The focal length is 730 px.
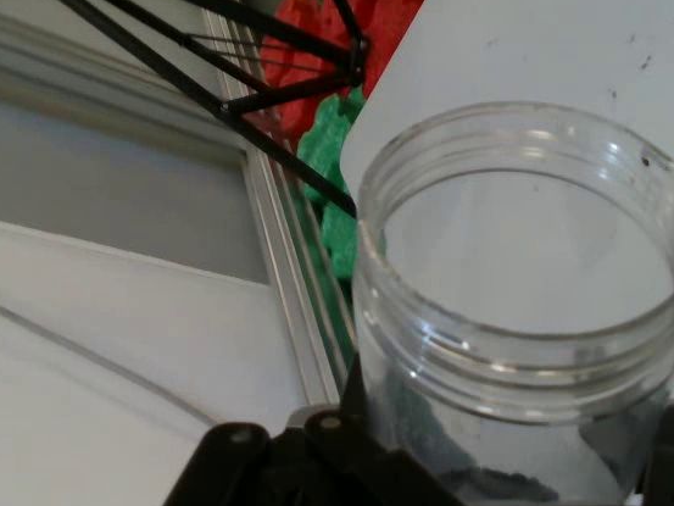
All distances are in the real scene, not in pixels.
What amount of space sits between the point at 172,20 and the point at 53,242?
0.728 metres

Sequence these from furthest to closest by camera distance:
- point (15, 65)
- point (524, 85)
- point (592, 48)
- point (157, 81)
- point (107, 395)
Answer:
point (157, 81) → point (15, 65) → point (107, 395) → point (524, 85) → point (592, 48)

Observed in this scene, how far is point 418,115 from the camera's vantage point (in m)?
0.648

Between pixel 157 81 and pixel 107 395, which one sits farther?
pixel 157 81

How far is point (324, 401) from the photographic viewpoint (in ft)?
2.271

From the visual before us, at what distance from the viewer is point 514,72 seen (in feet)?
1.796

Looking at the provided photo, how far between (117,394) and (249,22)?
1.365 ft

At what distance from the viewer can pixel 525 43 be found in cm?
54.4

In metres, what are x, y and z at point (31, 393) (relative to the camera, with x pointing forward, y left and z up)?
(0.618, 0.253, -0.117)

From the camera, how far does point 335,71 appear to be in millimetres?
874

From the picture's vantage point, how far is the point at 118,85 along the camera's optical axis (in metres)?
0.975

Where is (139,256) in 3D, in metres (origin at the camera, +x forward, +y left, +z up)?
(0.819, 0.218, -0.004)

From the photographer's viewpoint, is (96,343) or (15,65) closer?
(96,343)

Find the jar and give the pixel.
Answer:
(528, 320)

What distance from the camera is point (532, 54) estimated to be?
536mm

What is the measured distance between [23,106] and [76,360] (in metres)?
0.408

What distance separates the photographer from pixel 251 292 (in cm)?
86.8

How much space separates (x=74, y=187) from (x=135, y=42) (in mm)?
230
